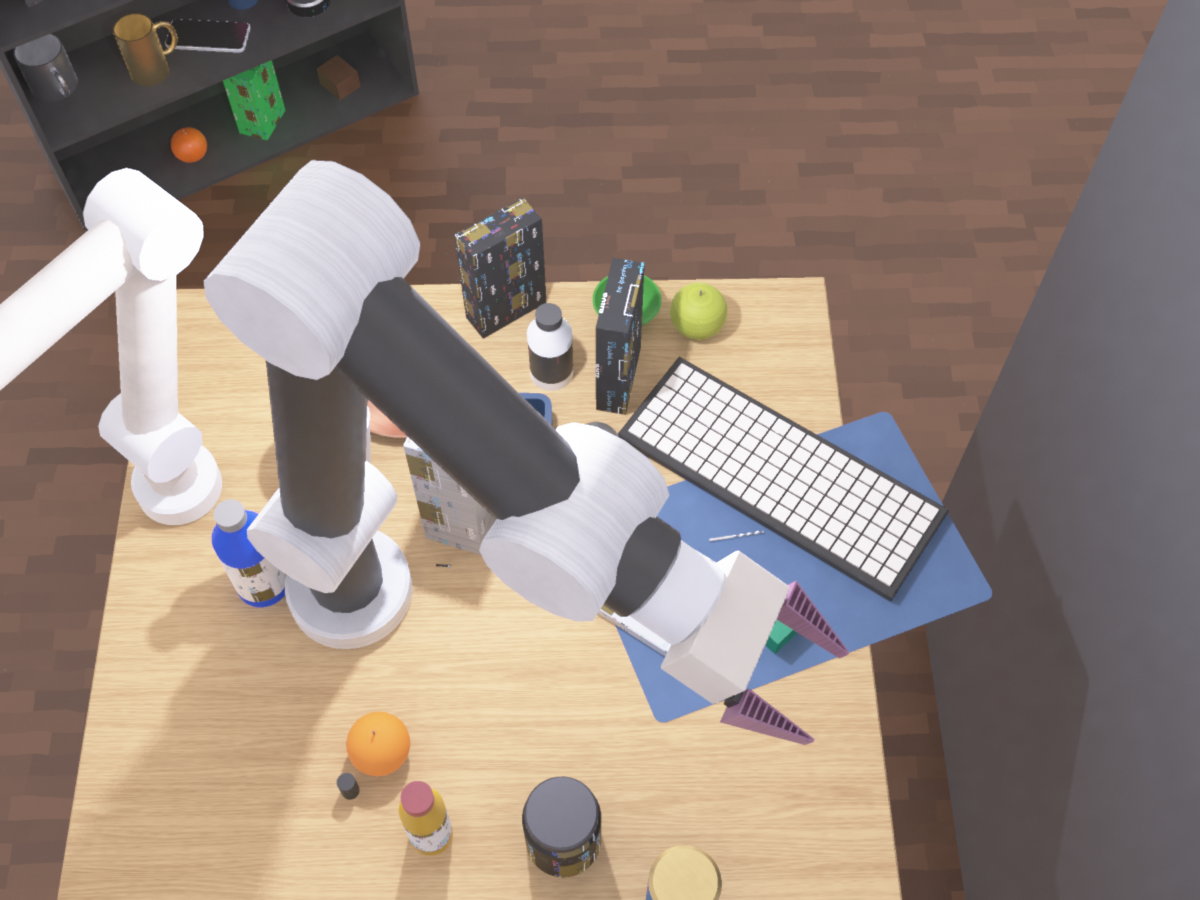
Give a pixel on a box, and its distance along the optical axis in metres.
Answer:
[502,267], 1.617 metres

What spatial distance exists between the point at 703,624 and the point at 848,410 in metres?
1.661

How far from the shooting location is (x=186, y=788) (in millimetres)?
1437

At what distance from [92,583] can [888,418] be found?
1.498 m

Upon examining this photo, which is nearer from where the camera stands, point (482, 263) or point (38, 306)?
point (38, 306)

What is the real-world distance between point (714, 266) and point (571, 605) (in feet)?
6.079

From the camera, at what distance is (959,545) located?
5.152ft

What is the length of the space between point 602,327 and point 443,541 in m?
0.295

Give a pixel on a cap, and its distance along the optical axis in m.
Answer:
(348, 786), 1.406 m

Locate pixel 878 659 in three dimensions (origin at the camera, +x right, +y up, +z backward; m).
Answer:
(0.472, -0.355, -2.409)

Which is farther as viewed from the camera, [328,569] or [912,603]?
[912,603]

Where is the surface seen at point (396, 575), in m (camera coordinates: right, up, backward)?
(-0.217, -0.134, -1.515)

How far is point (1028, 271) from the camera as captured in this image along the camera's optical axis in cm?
281.2

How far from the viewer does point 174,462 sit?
1.493 meters

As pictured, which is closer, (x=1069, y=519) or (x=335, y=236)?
(x=335, y=236)

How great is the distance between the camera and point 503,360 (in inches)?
66.61

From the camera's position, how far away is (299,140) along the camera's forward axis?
296.6 cm

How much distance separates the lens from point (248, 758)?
145.2cm

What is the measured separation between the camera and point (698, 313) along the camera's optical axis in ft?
5.434
